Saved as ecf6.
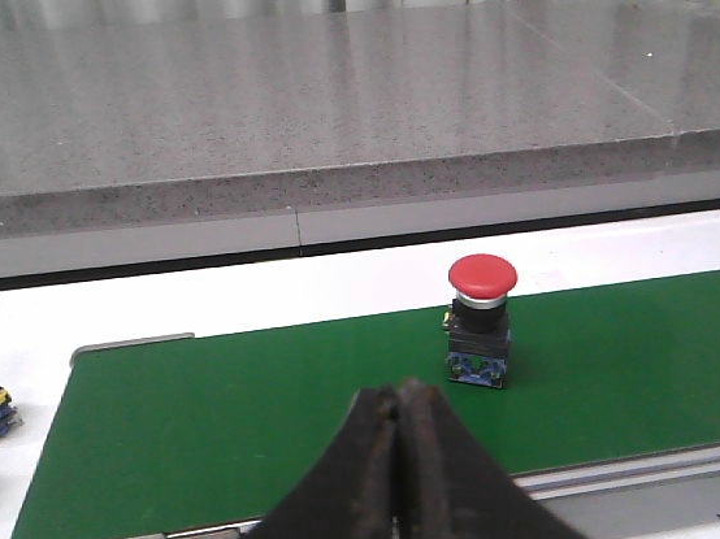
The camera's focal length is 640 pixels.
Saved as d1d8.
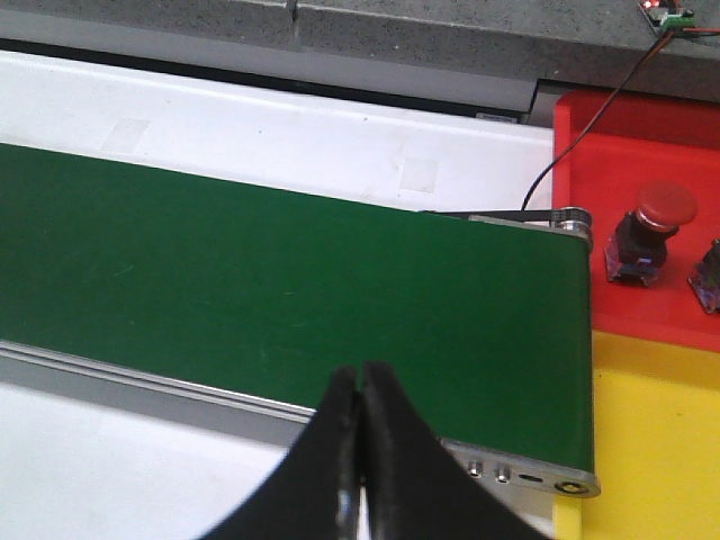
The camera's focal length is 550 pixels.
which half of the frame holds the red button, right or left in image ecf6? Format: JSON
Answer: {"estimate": "right"}
